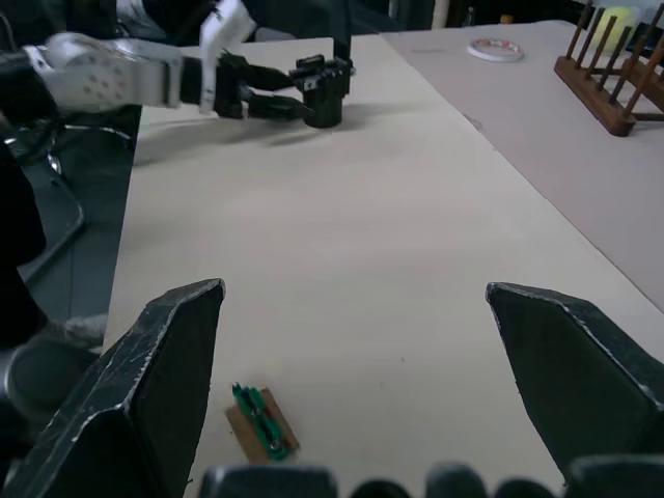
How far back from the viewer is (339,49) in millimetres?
458

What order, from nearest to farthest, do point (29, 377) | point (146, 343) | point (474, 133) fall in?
point (146, 343) → point (29, 377) → point (474, 133)

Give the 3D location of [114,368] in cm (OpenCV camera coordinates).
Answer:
(-3.5, 1.9, 6.2)

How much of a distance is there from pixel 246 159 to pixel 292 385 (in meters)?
0.261

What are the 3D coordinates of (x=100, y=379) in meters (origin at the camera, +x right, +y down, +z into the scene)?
(-0.036, 0.020, 0.061)

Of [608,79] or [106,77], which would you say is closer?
[106,77]

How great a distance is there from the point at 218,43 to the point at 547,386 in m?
0.433

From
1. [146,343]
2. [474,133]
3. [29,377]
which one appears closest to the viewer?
[146,343]

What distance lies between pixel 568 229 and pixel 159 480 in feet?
1.280

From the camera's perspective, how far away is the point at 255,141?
1.487 feet

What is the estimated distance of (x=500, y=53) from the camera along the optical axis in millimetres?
682

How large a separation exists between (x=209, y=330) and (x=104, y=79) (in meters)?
0.387

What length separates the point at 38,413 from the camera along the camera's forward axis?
0.331m

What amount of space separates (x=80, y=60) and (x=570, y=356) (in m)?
0.441

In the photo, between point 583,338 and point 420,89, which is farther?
point 420,89

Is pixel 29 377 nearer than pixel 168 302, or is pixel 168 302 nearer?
pixel 168 302

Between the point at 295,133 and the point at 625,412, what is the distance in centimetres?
44.8

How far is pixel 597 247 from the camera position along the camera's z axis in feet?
1.154

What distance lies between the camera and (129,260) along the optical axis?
0.322 meters

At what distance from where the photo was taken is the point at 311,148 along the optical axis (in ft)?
1.466

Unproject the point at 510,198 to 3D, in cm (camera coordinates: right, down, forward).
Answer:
(17.0, -4.8, 39.7)

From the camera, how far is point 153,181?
0.397 m

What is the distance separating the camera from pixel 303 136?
465 mm
